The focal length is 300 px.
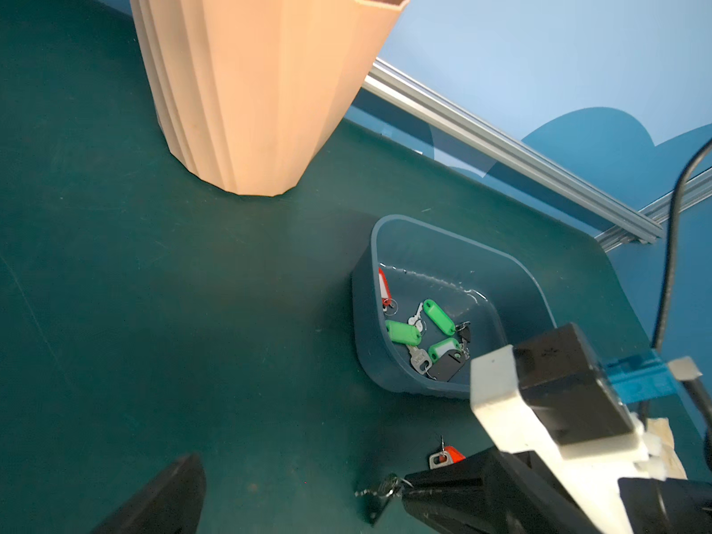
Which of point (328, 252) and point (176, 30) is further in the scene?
point (328, 252)

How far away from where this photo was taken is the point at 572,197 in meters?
0.615

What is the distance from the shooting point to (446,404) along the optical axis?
0.294 metres

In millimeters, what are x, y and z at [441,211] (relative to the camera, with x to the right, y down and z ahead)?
(124, -75, 445)

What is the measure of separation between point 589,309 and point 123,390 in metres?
0.650

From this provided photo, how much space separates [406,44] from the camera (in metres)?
0.429

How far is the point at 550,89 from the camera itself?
1.612 feet

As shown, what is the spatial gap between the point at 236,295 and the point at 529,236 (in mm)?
509

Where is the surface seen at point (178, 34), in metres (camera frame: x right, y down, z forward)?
(-0.106, -0.130, 0.181)

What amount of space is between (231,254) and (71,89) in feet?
0.653

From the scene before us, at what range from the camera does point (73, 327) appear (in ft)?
0.606

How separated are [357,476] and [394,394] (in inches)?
2.79

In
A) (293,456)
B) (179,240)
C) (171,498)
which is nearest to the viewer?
(171,498)

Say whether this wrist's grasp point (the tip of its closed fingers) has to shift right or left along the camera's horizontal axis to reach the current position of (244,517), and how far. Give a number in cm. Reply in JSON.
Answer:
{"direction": "left", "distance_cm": 6.8}

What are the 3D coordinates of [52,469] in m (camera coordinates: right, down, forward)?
(-0.166, 0.103, 0.152)

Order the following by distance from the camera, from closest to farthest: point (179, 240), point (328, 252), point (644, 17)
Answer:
point (179, 240), point (328, 252), point (644, 17)

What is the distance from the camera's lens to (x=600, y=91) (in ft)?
1.622

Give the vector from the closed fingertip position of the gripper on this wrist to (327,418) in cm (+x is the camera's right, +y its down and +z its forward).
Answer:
(-1.9, 5.9, 14.2)

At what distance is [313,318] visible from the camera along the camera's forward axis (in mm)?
270

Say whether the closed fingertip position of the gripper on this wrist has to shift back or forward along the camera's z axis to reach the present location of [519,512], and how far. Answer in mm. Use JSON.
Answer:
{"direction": "back", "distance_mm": 21}

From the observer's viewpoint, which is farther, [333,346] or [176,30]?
[333,346]

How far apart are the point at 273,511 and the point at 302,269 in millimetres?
179

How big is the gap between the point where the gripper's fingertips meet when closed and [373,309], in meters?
0.146

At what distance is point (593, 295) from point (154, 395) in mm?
676

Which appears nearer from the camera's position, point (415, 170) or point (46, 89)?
point (46, 89)

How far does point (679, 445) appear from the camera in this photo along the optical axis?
0.466 m

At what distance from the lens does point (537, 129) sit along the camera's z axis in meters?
0.547
